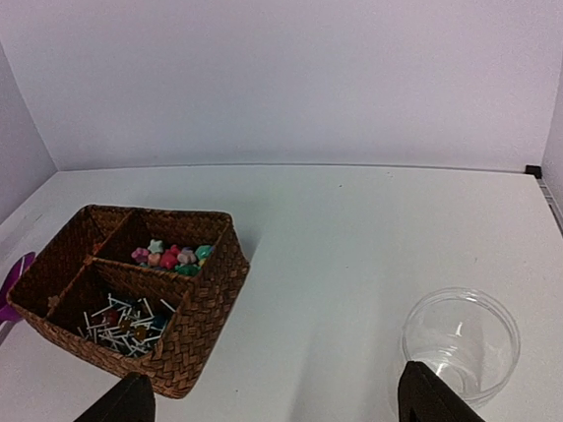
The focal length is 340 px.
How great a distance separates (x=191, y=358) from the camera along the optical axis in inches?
11.15

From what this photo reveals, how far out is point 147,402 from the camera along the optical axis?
0.260 ft

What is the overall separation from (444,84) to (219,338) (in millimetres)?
461

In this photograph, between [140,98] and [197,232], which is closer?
[197,232]

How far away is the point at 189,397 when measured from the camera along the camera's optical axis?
27.8cm

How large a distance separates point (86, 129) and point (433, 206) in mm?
749

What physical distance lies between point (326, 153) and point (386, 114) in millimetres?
129

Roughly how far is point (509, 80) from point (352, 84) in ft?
0.811

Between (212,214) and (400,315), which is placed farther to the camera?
(212,214)

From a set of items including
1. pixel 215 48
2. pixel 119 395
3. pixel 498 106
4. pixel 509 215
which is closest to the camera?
pixel 119 395

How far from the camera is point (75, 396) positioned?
11.10 inches

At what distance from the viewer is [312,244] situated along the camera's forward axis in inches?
16.45

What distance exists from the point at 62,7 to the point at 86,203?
420 mm

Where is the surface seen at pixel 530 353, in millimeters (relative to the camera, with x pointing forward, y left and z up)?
(243, -239, -134)

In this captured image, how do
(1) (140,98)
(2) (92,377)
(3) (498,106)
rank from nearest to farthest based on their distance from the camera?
(2) (92,377)
(3) (498,106)
(1) (140,98)

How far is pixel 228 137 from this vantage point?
616 mm

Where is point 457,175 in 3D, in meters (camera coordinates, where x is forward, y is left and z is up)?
(0.478, -0.274, 0.056)

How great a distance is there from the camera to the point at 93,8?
1.629ft

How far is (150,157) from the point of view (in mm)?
702

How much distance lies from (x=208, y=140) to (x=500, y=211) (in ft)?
1.694

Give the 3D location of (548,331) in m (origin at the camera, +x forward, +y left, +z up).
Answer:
(0.253, -0.271, -0.118)

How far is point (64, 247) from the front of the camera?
1.347ft

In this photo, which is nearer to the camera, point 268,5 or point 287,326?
point 287,326
